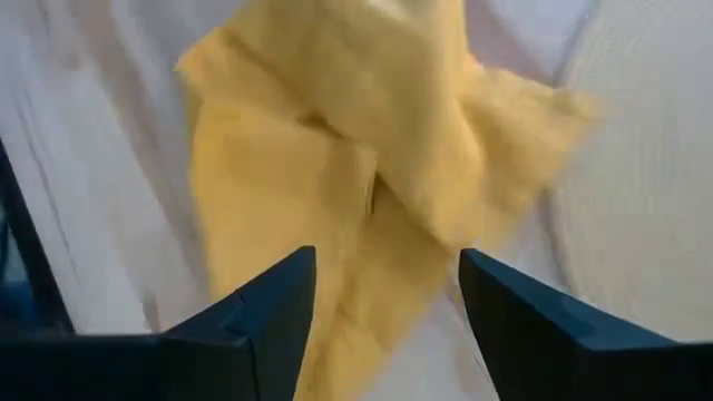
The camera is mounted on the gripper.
- the yellow napkin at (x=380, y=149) along-axis offset from the gripper tips: 10.5 centimeters
- Own-frame vertical gripper shift toward the yellow napkin: up
